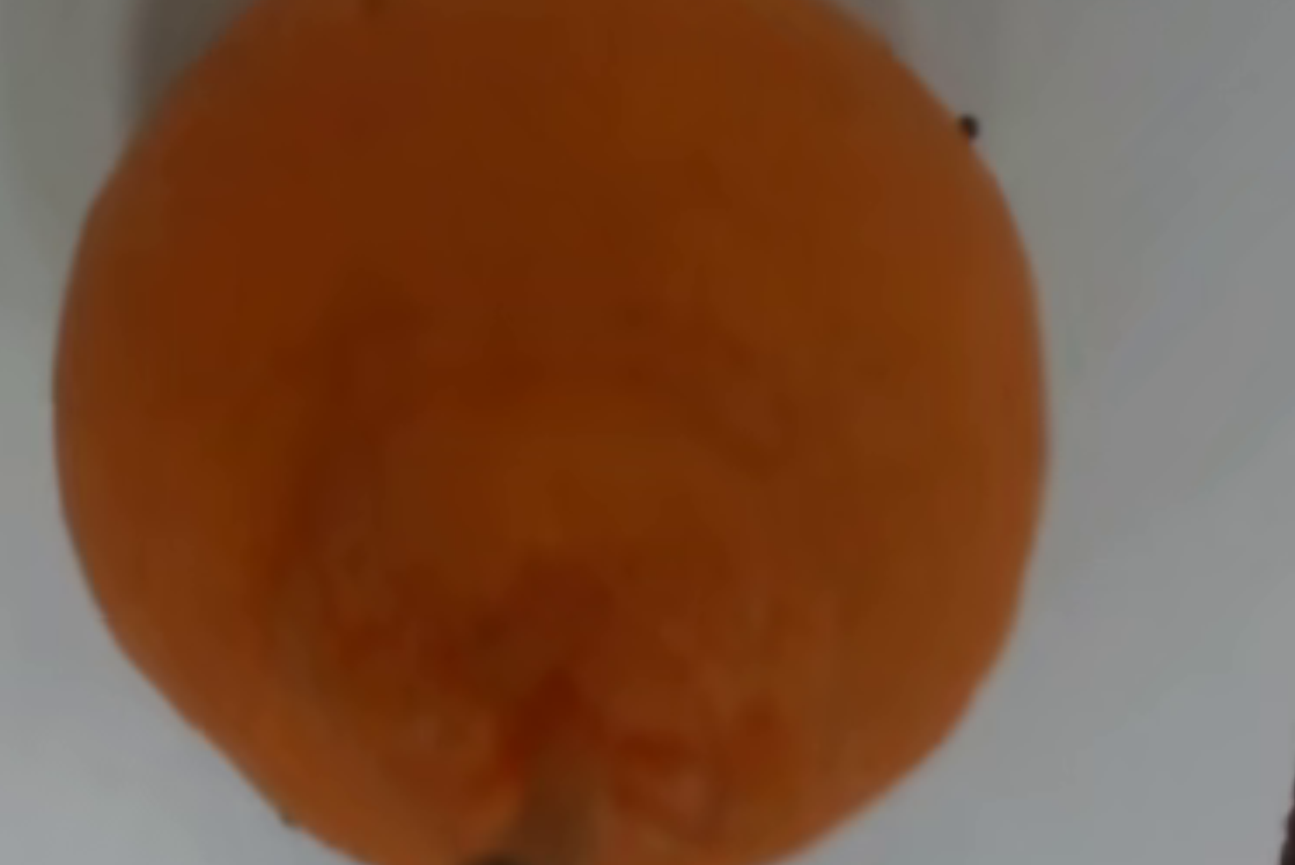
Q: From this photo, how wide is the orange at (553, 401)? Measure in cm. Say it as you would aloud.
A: Eight centimetres.
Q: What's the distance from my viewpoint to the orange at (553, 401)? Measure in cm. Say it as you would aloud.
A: Fourteen centimetres.
